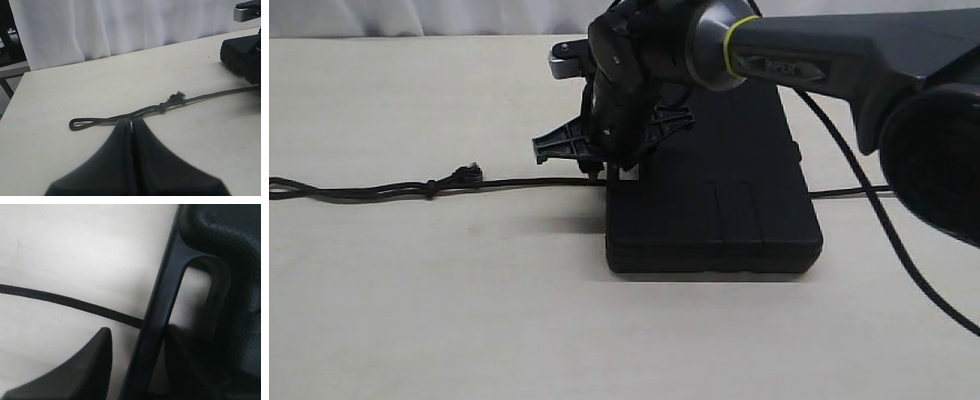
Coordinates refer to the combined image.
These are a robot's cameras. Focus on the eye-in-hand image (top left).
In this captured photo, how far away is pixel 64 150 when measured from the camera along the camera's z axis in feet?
1.17

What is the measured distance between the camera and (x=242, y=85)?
0.46 meters

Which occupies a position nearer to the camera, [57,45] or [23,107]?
[23,107]

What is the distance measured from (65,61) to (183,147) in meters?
0.49

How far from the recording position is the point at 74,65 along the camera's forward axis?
2.167ft

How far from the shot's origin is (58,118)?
43.8 cm

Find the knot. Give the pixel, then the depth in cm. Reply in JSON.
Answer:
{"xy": [162, 107], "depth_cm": 41.2}

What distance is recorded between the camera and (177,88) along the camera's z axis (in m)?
0.48

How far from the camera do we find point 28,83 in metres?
0.59

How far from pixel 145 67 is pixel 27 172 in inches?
15.47

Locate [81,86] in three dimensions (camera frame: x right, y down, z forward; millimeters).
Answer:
(-130, -7, 541)

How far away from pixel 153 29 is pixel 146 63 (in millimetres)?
143

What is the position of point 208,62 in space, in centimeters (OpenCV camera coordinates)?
(22.1, -7.5, 56.9)

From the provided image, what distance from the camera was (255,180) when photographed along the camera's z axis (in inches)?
10.68

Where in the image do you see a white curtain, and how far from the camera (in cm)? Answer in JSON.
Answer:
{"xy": [123, 25], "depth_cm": 64.9}

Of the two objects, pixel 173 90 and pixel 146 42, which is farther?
pixel 146 42

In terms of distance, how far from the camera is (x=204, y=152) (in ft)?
1.05

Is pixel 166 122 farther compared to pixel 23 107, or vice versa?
pixel 23 107

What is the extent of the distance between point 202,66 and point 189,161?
0.32 meters
